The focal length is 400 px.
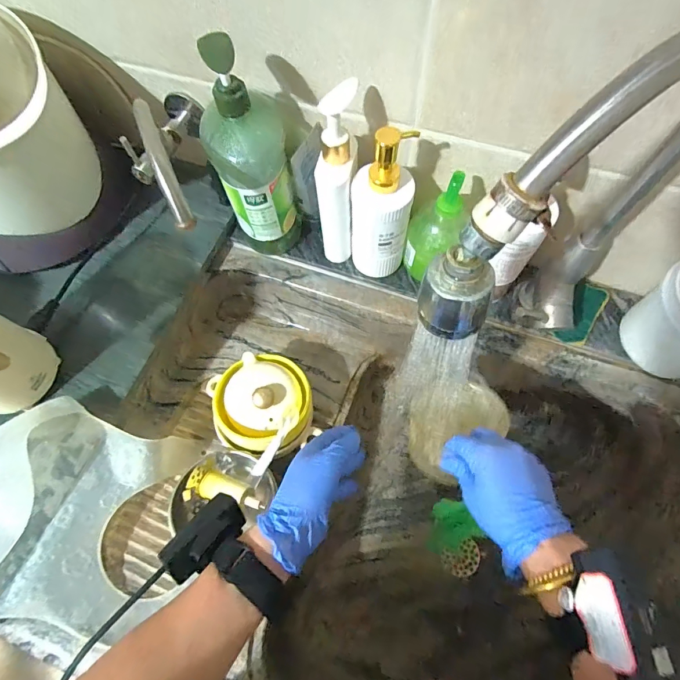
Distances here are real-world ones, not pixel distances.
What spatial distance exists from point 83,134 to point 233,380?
0.387 metres

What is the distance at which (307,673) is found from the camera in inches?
19.45

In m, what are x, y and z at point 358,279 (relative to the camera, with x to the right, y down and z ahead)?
(0.027, -0.088, 0.593)

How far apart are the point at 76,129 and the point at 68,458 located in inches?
16.52

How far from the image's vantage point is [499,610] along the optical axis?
0.599 meters

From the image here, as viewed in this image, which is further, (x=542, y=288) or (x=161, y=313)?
(x=161, y=313)

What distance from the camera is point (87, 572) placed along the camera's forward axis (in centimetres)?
46.2

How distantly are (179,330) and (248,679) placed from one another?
1.424ft

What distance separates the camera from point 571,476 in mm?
656

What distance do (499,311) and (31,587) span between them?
654 mm

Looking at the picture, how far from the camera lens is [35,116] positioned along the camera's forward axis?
0.433 meters

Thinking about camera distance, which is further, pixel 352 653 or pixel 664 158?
pixel 352 653

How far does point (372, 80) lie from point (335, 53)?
0.047 meters

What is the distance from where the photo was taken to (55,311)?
54.5 centimetres

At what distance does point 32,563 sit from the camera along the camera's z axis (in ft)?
1.462

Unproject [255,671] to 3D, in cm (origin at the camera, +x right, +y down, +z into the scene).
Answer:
(-9.1, 35.6, 43.4)

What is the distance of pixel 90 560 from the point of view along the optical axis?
46.6 cm

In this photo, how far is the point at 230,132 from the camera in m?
0.455

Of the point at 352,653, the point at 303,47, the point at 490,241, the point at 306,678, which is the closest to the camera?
the point at 490,241

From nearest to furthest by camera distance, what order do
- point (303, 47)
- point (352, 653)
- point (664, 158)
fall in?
point (664, 158) < point (303, 47) < point (352, 653)

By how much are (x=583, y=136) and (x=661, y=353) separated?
426 millimetres

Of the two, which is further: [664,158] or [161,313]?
[161,313]

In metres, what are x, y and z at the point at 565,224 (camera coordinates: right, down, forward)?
(0.275, -0.140, 0.491)
